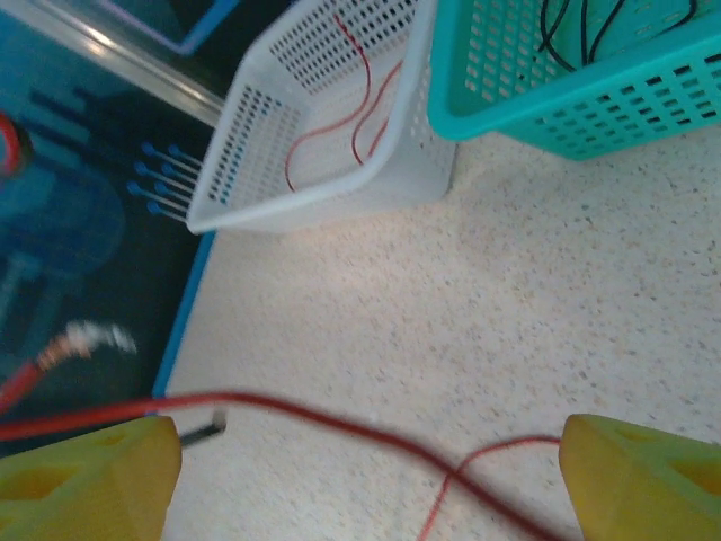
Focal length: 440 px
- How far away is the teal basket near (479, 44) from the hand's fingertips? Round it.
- About 26cm
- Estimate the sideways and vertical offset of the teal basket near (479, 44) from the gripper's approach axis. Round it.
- Right: 7cm / up: 8cm
